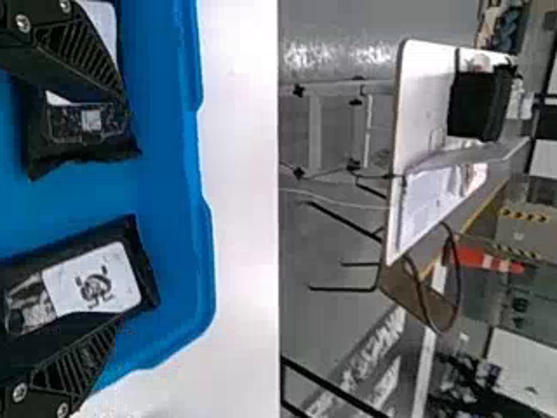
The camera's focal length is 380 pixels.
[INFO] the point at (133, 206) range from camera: 33.6 cm.
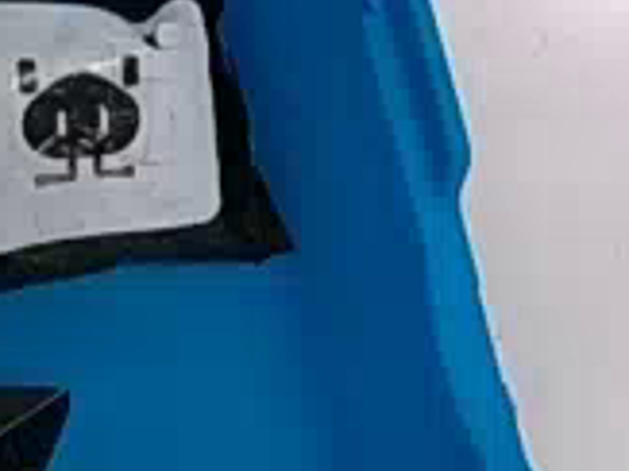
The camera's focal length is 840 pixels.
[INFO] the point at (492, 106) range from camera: 29.1 cm.
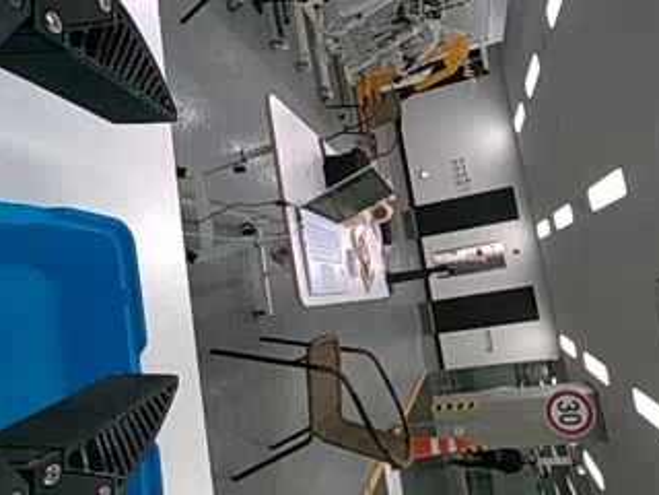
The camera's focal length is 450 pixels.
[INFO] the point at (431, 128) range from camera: 909.8 cm.
